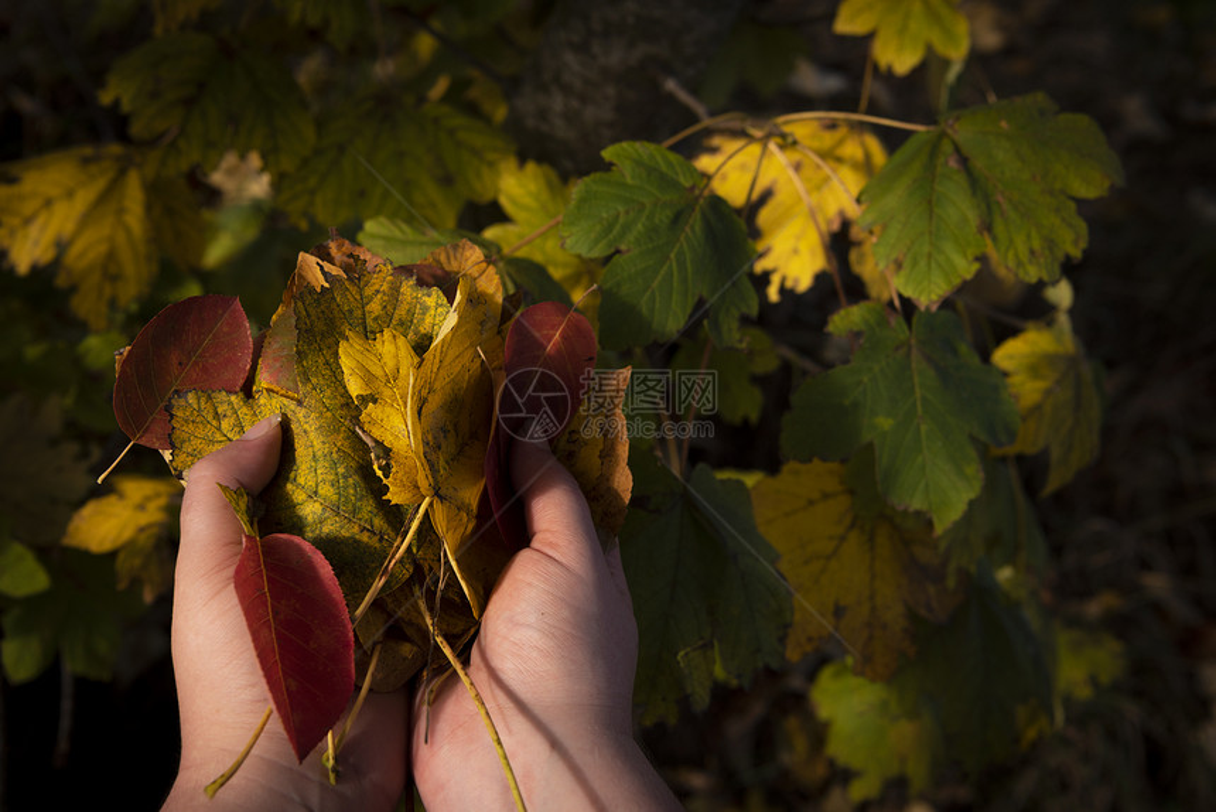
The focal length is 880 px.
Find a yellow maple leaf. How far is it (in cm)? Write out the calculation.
Location: (458, 402)
Edges: (467, 241), (472, 609)
Size in pixels = √((472 - 467)² + (609 - 241)²) = 368 px
Physical size ≈ 12.5 cm
Distance from the camera = focal length · physical size / size in pixels = 880 · 12.5 / 368 = 29.9 cm
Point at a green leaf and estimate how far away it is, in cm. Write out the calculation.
Location: (697, 589)
Edges: (694, 470), (706, 702)
Size in pixels = √((706 - 694)² + (702 - 470)²) = 232 px
Physical size ≈ 10.6 cm
Distance from the camera = focal length · physical size / size in pixels = 880 · 10.6 / 232 = 40.2 cm
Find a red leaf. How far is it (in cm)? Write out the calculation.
Location: (536, 398)
Edges: (502, 534), (562, 304)
Size in pixels = √((562 - 502)² + (534 - 304)²) = 238 px
Physical size ≈ 8.7 cm
Distance from the camera = focal length · physical size / size in pixels = 880 · 8.7 / 238 = 32.2 cm
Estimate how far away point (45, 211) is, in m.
0.565
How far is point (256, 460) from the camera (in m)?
0.305
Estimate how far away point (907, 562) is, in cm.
48.2
